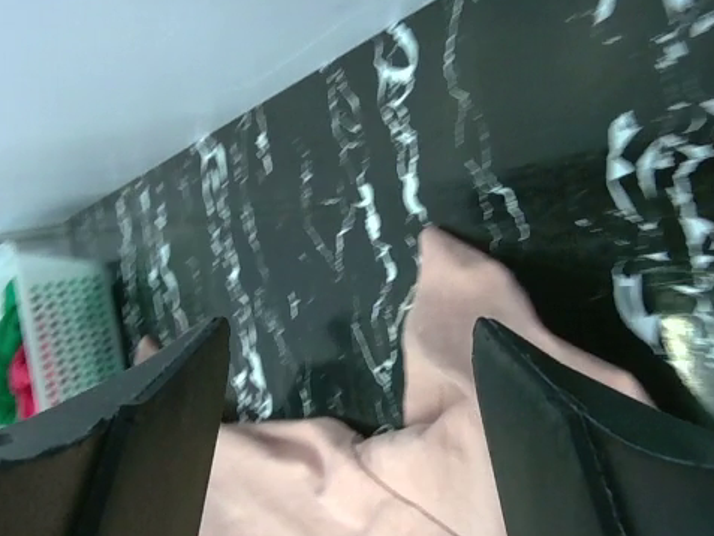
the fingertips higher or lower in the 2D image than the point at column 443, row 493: higher
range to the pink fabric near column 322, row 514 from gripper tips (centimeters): 27.1
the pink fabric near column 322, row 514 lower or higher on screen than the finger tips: lower
